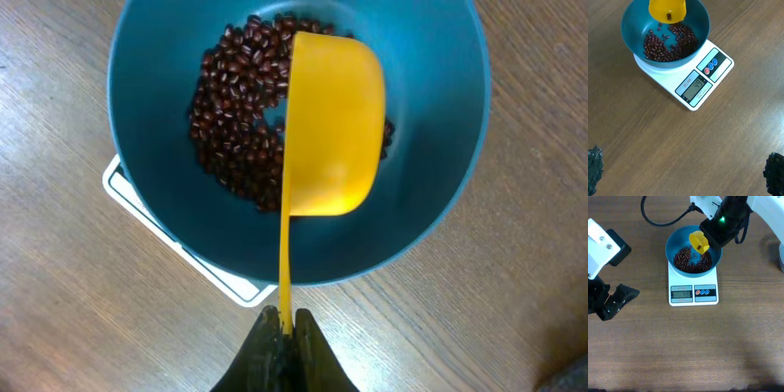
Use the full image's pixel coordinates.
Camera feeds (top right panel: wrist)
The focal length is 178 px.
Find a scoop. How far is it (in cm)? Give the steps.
Pixel: (667, 9)
Edges: (649, 11), (686, 11)
Size in the image = 686 - 649 = 37 px
True size ≈ 6.5 cm
Depth = focal length * true size / size in the image = 178 * 6.5 / 37 = 31.3 cm
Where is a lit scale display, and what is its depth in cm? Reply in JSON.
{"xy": [696, 86], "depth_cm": 39.0}
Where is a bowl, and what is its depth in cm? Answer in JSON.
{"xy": [635, 27], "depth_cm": 37.2}
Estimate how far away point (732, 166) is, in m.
0.364
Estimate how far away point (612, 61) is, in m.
0.425
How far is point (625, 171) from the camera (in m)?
0.360
